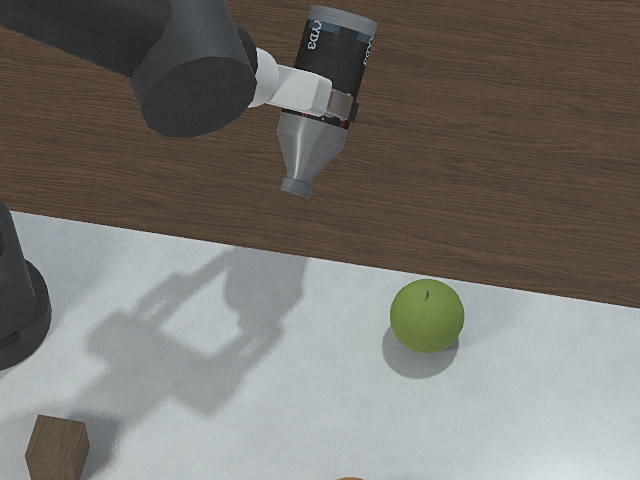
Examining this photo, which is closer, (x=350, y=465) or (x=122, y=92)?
(x=350, y=465)

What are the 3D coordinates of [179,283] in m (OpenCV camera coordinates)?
(-0.146, 0.045, 2.327)

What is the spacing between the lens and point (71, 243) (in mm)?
2360

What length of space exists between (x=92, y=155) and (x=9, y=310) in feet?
3.414

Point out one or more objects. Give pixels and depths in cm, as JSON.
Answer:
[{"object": "bottle", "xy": [343, 65], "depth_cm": 216.6}]

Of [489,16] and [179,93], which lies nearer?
[179,93]

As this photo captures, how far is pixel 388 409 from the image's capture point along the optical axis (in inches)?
87.85

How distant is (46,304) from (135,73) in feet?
1.473

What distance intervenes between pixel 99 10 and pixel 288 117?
0.358 m

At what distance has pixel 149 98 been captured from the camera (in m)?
1.886

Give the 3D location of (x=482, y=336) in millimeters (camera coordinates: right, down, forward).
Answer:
(166, 98, 2278)

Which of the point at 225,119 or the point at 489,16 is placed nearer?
the point at 225,119

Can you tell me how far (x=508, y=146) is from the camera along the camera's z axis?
3.221m

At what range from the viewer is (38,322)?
2.263 m

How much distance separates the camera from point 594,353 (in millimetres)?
2263

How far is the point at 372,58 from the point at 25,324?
1.182 m

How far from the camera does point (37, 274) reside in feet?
7.532

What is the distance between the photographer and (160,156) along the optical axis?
3228 millimetres
